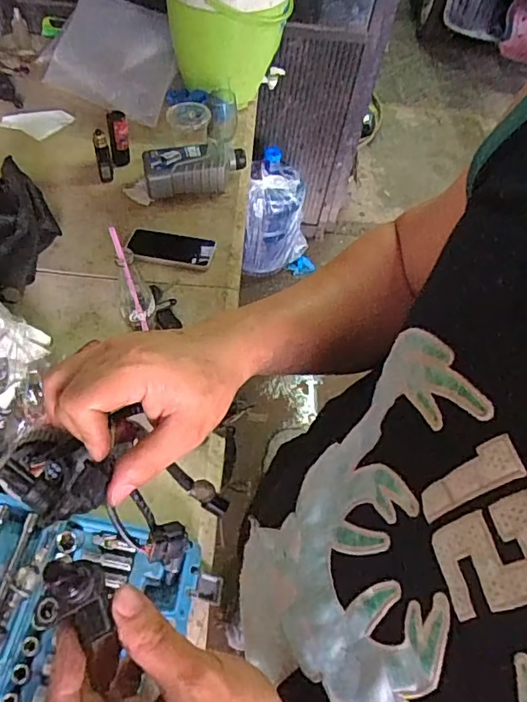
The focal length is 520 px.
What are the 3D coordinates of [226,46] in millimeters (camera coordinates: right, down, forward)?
(-85, -708, 1149)

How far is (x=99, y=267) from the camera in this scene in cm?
97.9

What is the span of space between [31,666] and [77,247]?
0.680 meters

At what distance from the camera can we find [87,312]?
91.5 centimetres

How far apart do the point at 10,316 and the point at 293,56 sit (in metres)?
1.204

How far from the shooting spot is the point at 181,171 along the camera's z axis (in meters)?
1.034

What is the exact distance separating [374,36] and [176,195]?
95.2cm

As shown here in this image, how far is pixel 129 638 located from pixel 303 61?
164.6 cm

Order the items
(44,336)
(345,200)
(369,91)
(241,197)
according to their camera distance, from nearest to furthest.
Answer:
(44,336) < (241,197) < (369,91) < (345,200)

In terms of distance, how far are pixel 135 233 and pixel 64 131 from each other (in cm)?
42.5

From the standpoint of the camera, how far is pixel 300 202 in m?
1.755

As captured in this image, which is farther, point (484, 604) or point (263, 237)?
point (263, 237)

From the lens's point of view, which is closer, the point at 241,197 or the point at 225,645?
the point at 241,197

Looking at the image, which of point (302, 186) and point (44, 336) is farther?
point (302, 186)

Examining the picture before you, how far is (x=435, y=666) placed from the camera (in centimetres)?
26.7

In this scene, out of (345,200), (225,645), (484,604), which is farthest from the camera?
(345,200)

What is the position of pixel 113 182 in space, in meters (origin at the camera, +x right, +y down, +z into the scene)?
(-0.342, -0.384, 1.141)

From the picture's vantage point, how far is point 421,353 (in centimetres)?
28.5

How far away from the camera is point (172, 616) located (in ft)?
2.135

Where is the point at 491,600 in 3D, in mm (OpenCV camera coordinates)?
(93, 101, 235)

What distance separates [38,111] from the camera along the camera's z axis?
1225mm

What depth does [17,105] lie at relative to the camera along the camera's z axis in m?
1.226

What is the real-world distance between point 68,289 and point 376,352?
2.176 ft
